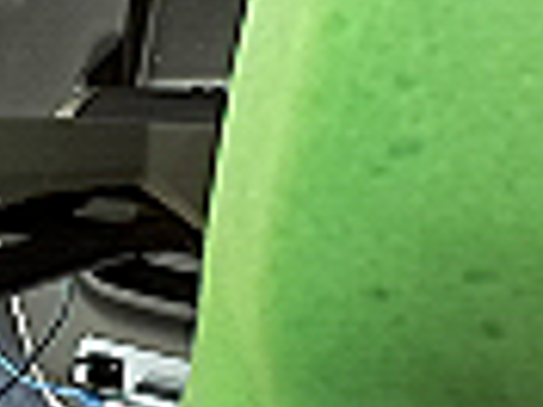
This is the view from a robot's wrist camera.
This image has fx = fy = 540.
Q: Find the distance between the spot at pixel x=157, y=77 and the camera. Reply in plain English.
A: The camera is 50.4cm from the spot at pixel x=157, y=77.
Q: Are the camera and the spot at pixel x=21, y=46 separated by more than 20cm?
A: Yes.
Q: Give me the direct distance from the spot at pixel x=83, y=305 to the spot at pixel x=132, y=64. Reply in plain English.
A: I'd say 22.8cm.
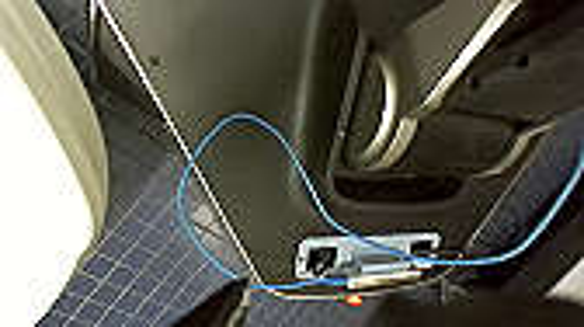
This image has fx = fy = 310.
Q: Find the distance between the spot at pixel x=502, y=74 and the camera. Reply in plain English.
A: The camera is 20.9cm from the spot at pixel x=502, y=74.
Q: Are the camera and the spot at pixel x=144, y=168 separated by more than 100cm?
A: No.
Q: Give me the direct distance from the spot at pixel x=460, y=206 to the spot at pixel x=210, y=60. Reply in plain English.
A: I'd say 39.5cm.
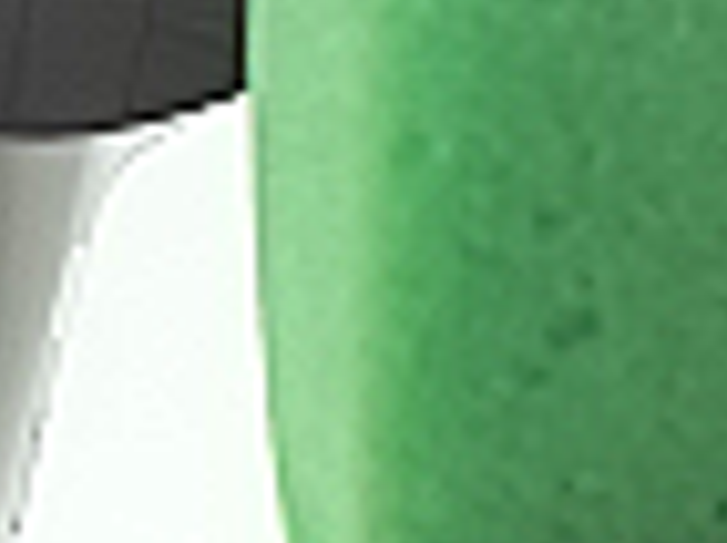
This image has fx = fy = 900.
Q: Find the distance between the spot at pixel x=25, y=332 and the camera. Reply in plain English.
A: The camera is 34.1cm from the spot at pixel x=25, y=332.
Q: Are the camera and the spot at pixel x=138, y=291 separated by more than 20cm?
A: Yes.
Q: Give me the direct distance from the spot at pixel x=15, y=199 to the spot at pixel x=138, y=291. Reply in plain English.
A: I'd say 12.6cm.
